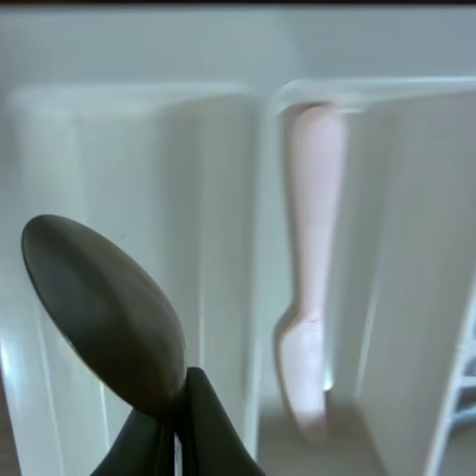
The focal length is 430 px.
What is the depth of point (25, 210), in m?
0.14
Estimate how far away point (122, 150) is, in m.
0.18
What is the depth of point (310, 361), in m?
0.22
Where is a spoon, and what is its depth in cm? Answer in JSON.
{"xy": [106, 303], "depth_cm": 7.9}
